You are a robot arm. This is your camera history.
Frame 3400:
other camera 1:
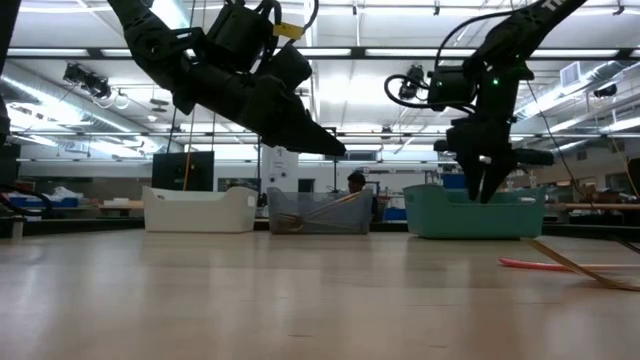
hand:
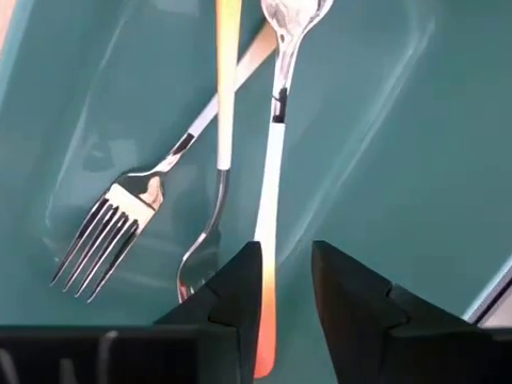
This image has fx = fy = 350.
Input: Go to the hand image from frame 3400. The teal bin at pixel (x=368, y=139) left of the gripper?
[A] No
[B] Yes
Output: [A] No
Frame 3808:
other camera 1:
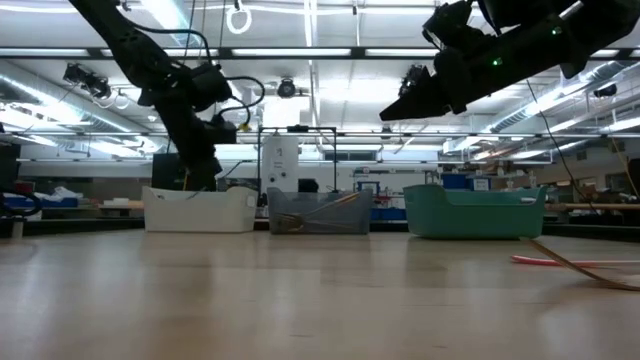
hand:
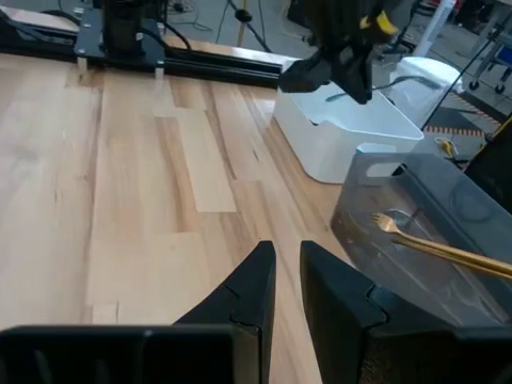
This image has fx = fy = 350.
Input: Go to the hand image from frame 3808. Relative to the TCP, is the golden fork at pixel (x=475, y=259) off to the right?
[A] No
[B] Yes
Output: [B] Yes
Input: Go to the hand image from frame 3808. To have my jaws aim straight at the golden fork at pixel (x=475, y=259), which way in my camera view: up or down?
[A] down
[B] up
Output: [A] down
